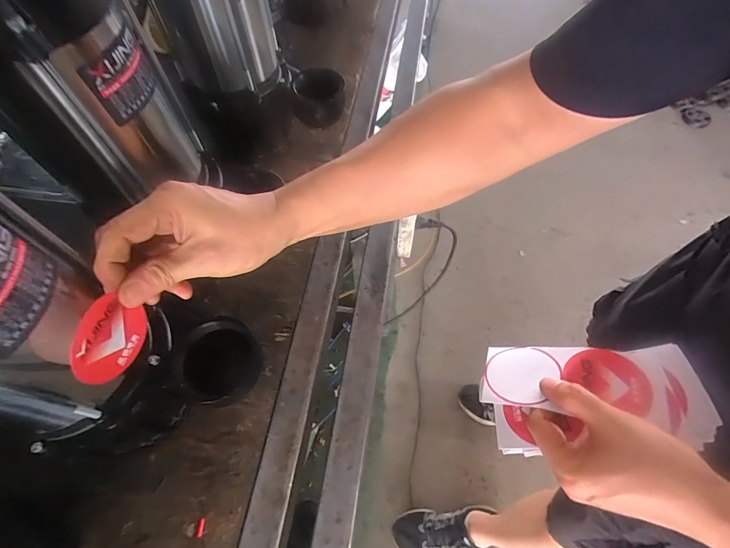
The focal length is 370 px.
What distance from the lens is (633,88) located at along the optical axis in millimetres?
247

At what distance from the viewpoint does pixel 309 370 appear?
40.9cm

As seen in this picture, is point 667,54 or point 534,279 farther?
point 534,279

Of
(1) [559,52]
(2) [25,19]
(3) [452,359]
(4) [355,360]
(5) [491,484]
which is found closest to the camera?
(2) [25,19]

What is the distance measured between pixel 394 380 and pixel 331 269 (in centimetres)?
84.7

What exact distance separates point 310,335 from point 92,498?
256 mm

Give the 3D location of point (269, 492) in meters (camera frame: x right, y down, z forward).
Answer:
(-0.091, 0.210, 0.353)

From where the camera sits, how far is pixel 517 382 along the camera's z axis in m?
0.349

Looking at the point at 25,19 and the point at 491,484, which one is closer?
the point at 25,19

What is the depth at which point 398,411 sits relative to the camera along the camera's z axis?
3.921 ft

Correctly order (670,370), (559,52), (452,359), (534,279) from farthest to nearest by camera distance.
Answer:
(534,279), (452,359), (670,370), (559,52)

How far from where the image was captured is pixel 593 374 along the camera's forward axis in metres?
0.331

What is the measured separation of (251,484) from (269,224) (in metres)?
0.254

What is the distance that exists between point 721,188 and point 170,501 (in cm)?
198.8

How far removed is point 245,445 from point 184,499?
0.070 metres

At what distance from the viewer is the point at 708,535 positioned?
0.238 metres

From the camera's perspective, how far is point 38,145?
1.018 ft

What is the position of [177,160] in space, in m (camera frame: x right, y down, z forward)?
(-0.200, -0.121, 0.392)

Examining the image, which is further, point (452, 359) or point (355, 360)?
point (452, 359)

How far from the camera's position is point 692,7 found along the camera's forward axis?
0.211 meters

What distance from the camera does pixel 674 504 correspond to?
0.246 m

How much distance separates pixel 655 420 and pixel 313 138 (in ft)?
1.820

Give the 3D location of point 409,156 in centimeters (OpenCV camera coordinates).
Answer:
(3.9, -10.3, 32.1)
